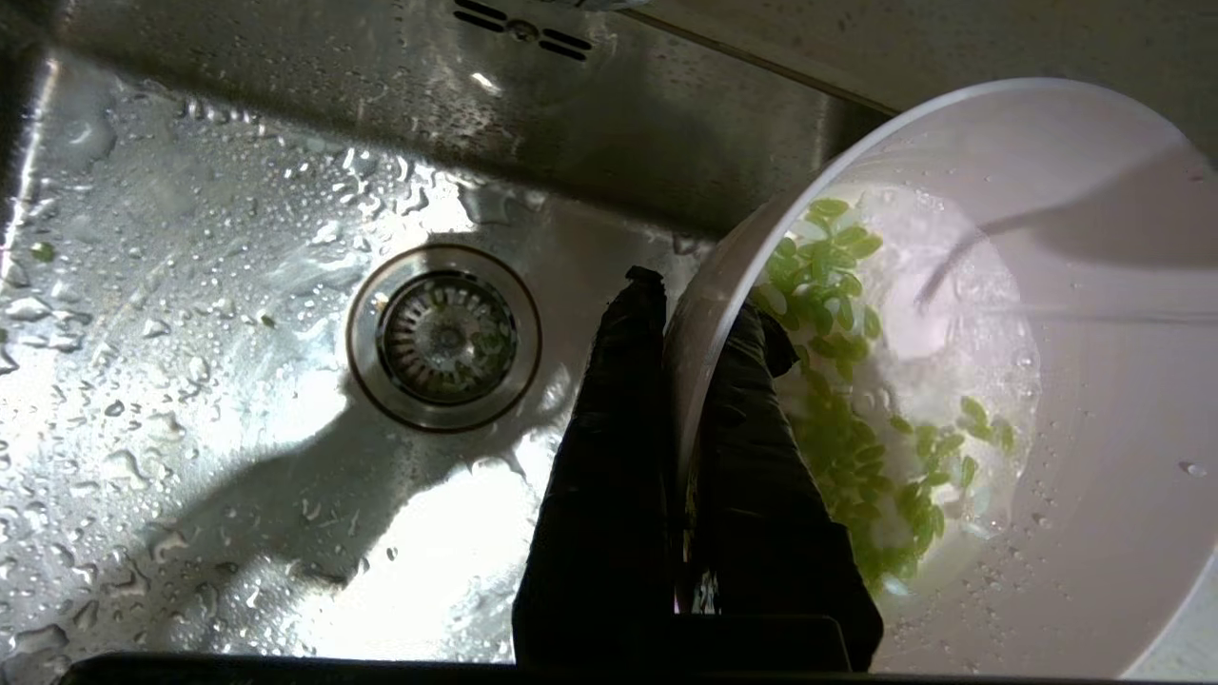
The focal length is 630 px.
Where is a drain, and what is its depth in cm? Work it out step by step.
Pixel: (442, 326)
Edges: (348, 338), (540, 338)
Span in pixels = 540 − 348 = 192 px
Physical span ≈ 12.2 cm
Depth = focal length × physical span ÷ span in pixels = 630 × 12.2 ÷ 192 = 40.0 cm
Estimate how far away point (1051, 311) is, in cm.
17.9
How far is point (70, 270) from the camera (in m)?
0.353
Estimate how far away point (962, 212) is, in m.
0.173
